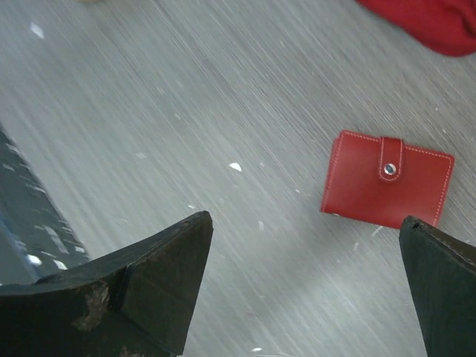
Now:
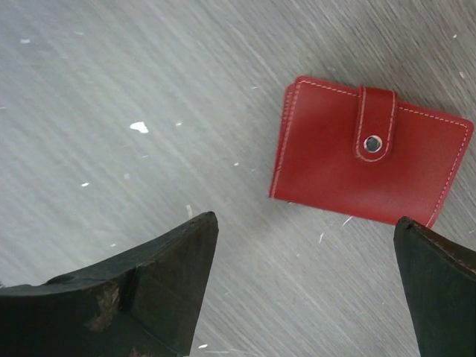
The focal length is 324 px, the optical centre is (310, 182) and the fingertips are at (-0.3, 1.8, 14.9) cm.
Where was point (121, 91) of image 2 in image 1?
[227, 143]
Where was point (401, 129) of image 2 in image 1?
[407, 161]
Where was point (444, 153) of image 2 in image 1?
[437, 176]
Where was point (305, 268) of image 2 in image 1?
[343, 273]
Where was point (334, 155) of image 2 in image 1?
[365, 178]
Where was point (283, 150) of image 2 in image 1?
[332, 175]
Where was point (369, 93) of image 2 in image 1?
[385, 139]
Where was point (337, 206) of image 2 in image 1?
[367, 216]
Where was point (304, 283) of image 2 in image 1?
[342, 286]
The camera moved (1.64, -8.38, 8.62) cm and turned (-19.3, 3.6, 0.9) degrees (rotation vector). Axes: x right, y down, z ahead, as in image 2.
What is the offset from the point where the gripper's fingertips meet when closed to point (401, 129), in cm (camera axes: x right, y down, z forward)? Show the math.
Same point in image 1: (407, 161)
Lens distortion: small
With the camera's turn undone = (407, 161) rotated by (19.3, -3.6, -0.9) degrees = (391, 44)
Disparity in y = 44 - 129 = -85 px
Pixels from centre = 44 - 182 = -138 px
Depth = (focal length * move down - pixels from centre * move ahead) / disparity = (324 * (-8.38) - (-138) * 8.62) / (-85) = (-2715.12 - (-1189.56)) / (-85) = -1525.56 / (-85) = 17.9 cm
Right of the camera = (x - centre x) * depth / focal length = (401 - 310) * 17.9 / 324 = 5.0 cm
Down from the camera = (y - centre y) * depth / focal length = (129 - 182) * 17.9 / 324 = -2.9 cm
Offset = (right, down, depth) - fingertips = (5.0, -2.9, 17.9) - (-0.3, 1.8, 14.9) = (5.3, -4.7, 3.0) cm
Would the fingertips close on that exact spot? no
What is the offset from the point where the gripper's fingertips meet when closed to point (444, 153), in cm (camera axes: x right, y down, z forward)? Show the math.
Same point in image 1: (437, 176)
Lens distortion: small
With the camera's turn undone = (437, 176) rotated by (19.3, -3.6, -0.9) degrees = (420, 61)
Disparity in y = 61 - 153 = -92 px
Pixels from centre = 61 - 182 = -121 px
Depth = (focal length * move down - pixels from centre * move ahead) / disparity = (324 * (-8.38) - (-121) * 8.62) / (-92) = (-2715.12 - (-1043.02)) / (-92) = -1672.1 / (-92) = 18.2 cm
Right of the camera = (x - centre x) * depth / focal length = (444 - 310) * 18.2 / 324 = 7.5 cm
Down from the camera = (y - centre y) * depth / focal length = (153 - 182) * 18.2 / 324 = -1.6 cm
Offset = (right, down, depth) - fingertips = (7.5, -1.6, 18.2) - (-0.3, 1.8, 14.9) = (7.8, -3.4, 3.3) cm
Would the fingertips close on that exact spot? no
